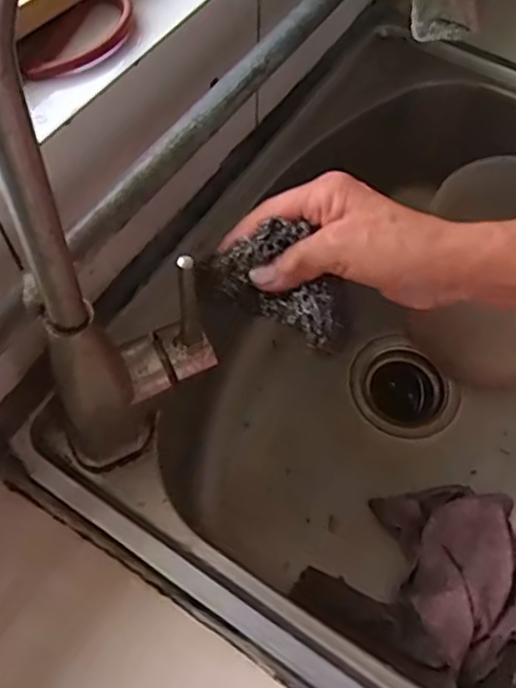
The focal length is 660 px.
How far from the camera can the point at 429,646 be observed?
1.750 feet

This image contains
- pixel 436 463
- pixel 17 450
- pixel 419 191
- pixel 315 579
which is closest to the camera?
pixel 17 450

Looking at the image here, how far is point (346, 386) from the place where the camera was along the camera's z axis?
26.75 inches

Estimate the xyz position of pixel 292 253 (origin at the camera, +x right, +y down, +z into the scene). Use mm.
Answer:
(20, -53, 375)

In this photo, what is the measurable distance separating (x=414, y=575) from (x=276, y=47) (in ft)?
1.39

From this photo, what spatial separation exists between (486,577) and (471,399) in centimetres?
20.1

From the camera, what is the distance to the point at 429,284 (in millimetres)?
354

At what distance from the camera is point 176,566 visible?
40.9cm

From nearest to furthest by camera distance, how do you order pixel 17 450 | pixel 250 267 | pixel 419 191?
1. pixel 250 267
2. pixel 17 450
3. pixel 419 191

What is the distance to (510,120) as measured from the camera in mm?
607

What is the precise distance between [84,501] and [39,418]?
0.208ft

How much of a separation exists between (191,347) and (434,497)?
0.999 feet

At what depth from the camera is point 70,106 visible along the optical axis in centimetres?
34.9

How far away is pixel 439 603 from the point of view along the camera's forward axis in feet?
1.70

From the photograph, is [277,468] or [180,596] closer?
[180,596]

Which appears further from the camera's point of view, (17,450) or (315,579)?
(315,579)

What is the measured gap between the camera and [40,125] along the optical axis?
13.41 inches

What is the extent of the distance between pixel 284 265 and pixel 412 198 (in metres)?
0.41

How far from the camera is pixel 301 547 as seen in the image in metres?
0.61

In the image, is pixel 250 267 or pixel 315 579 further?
pixel 315 579

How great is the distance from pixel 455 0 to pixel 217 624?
0.34 metres

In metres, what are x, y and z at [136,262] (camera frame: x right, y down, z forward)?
(-0.092, -0.063, 0.499)

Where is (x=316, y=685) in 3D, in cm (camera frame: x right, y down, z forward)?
(3.2, 18.2, 38.5)
